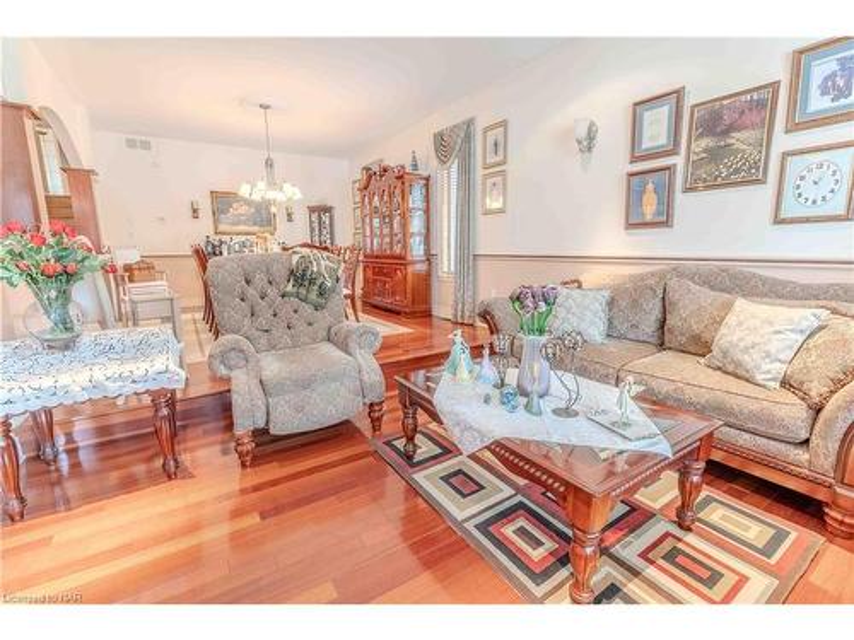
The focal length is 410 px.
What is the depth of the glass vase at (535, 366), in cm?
155.6
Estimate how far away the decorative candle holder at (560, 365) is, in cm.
160.2
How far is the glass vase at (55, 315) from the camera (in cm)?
178.7
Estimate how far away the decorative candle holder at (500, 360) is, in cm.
179.6
